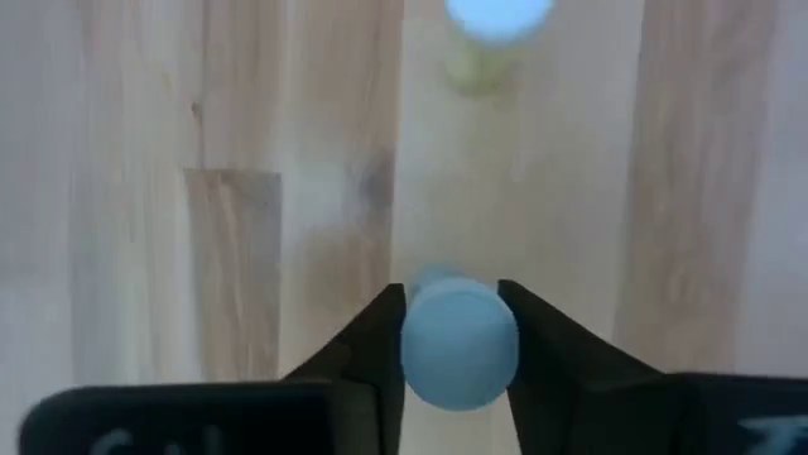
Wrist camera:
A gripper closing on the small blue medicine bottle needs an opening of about 0.024 m.
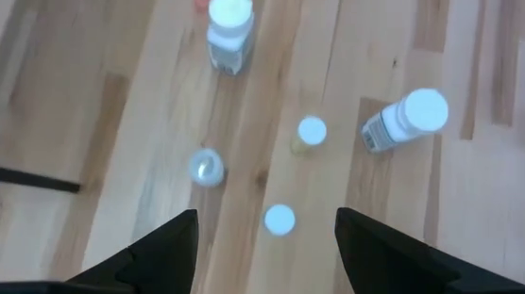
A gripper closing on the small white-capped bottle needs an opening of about 0.028 m.
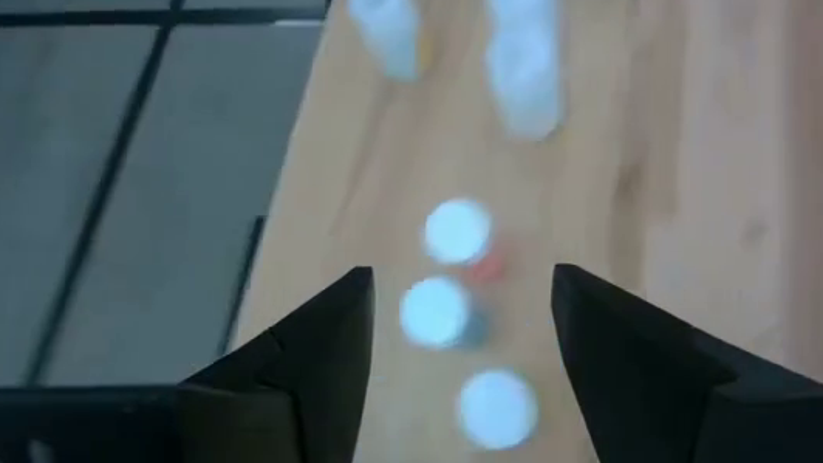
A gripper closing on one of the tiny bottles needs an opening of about 0.028 m.
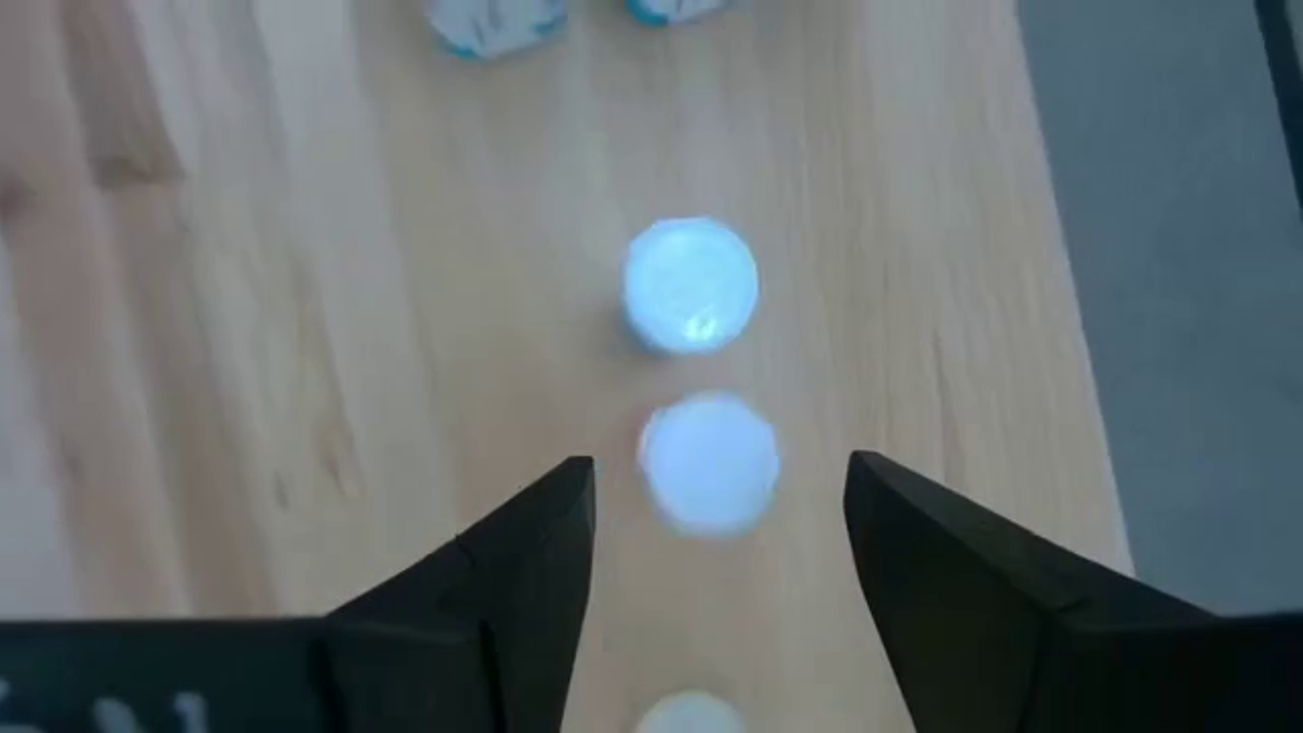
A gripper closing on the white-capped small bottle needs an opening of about 0.028 m.
